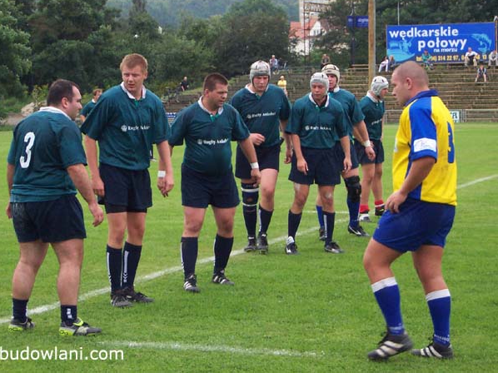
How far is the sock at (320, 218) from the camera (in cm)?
1635.0
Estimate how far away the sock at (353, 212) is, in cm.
1670.0
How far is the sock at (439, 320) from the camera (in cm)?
873.0
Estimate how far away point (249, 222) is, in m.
15.280
